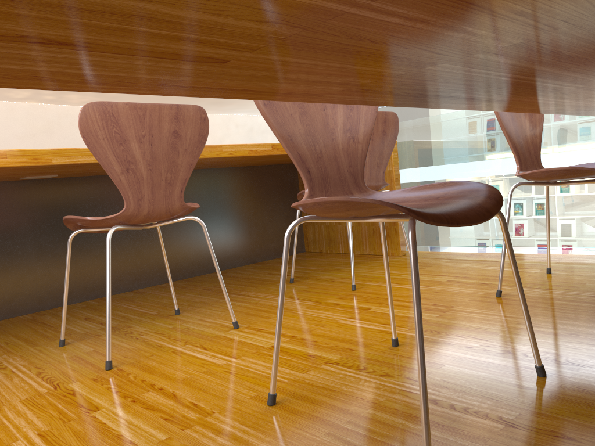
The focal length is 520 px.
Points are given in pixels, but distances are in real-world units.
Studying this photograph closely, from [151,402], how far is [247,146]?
1.16 metres

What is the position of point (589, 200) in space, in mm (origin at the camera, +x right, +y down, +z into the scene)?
(1241, -98, 2191)

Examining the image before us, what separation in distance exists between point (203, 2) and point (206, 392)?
3.09ft

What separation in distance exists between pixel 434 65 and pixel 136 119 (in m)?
0.98

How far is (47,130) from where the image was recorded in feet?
33.2

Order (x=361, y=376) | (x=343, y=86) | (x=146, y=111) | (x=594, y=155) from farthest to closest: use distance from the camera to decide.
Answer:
(x=594, y=155) → (x=146, y=111) → (x=361, y=376) → (x=343, y=86)

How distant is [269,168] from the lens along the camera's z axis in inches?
120

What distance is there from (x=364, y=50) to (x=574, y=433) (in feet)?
2.26

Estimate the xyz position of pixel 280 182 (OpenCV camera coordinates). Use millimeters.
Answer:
(-100, -243, 3100)

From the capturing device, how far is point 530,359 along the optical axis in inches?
44.4

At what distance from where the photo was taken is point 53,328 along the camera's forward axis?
1.84 meters

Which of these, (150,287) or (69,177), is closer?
(69,177)

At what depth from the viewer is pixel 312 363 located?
1235 millimetres

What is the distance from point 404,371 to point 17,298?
5.60 feet

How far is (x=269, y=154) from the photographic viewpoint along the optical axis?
82.7 inches

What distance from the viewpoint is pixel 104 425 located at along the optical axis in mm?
1002

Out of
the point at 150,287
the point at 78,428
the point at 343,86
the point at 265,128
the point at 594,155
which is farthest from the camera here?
the point at 265,128

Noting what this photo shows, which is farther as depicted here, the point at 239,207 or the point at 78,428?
the point at 239,207

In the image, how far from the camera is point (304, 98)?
0.77 meters

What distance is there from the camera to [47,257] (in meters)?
2.20

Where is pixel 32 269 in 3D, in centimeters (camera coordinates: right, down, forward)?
(-111, 20, 216)

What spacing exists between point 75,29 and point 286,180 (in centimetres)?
276

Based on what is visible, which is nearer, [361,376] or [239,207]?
[361,376]
